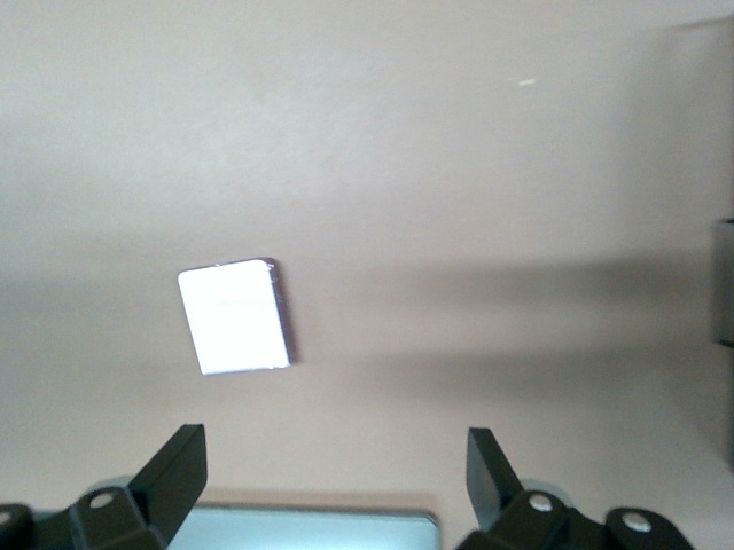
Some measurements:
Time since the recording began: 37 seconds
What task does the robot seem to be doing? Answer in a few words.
Possibly picking up a small object
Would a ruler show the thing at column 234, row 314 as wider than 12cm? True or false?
False.
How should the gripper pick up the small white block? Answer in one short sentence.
Close the jaws gently on two opposite sides of it and lift straight up.
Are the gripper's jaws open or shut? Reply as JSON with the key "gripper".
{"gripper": "open"}
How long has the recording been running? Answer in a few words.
37 seconds
